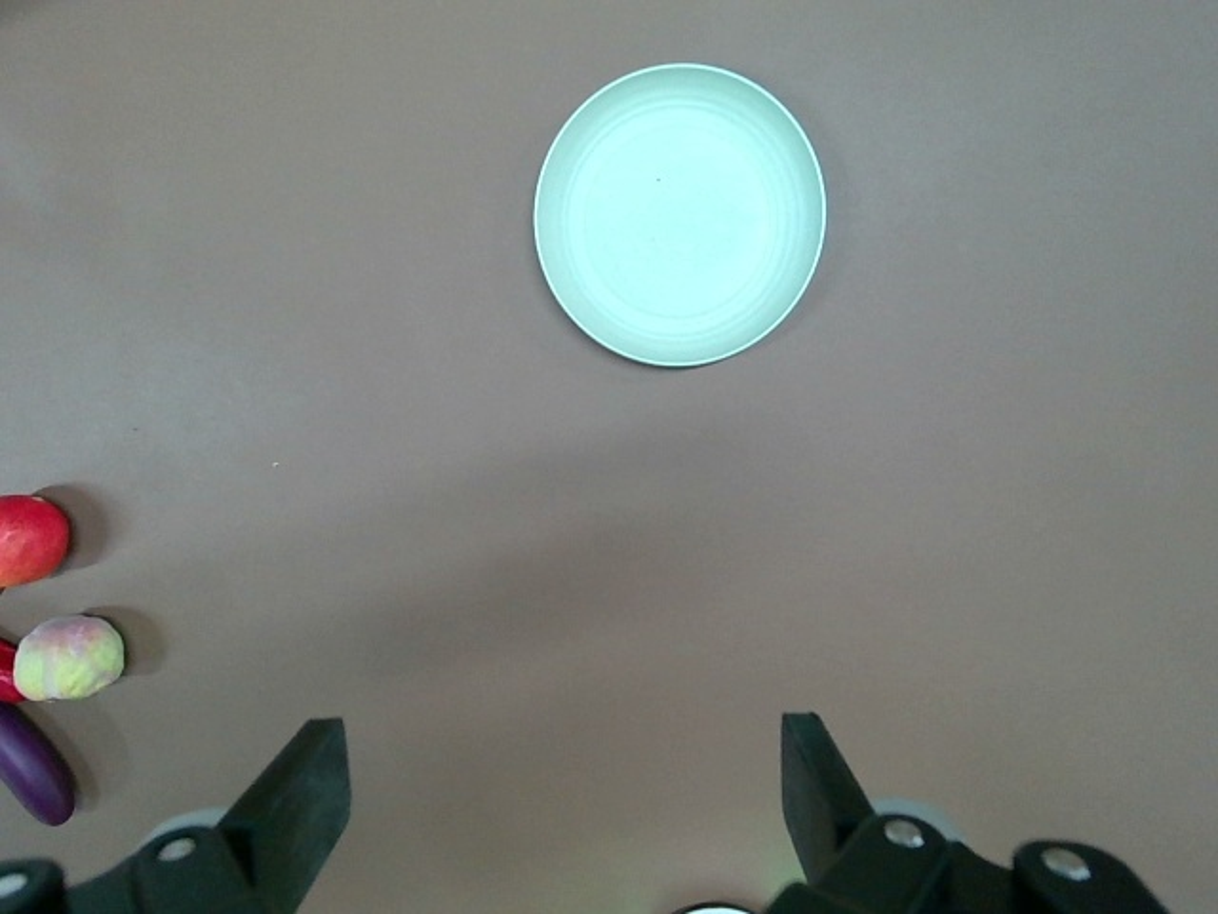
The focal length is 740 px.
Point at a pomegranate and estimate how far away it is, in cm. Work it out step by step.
Location: (27, 537)
Endpoints: (36, 496), (36, 581)
Size in the image = 581 - 496 = 85 px
Actual size ≈ 7.3 cm
Distance = focal length · actual size / size in the image = 740 · 7.3 / 85 = 63.6 cm
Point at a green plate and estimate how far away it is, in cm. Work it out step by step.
Location: (680, 216)
Endpoints: (679, 63), (679, 366)
Size in the image = 366 - 63 = 303 px
Actual size ≈ 22.6 cm
Distance = focal length · actual size / size in the image = 740 · 22.6 / 303 = 55.2 cm
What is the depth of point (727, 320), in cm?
59.2
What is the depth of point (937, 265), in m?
0.582
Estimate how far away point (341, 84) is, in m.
0.579
